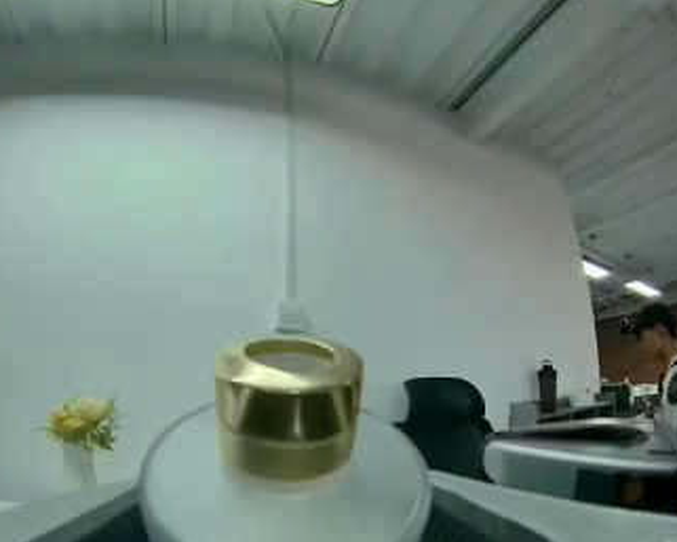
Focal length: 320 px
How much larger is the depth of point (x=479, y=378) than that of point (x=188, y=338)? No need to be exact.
38 cm

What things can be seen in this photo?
There is a shiny gold ring-shaped object on a round pale surface, a vase of flowers, a black office chair, a dark bottle, a desk, and a person wearing a dark cap.

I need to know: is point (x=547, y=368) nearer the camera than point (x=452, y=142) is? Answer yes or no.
yes

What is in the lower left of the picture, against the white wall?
Yellow flowers in a white vase

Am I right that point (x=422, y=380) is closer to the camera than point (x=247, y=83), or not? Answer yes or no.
yes

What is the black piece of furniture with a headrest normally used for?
It is used for sitting on, usually while working at a desk.

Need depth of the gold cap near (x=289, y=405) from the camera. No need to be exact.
5 cm

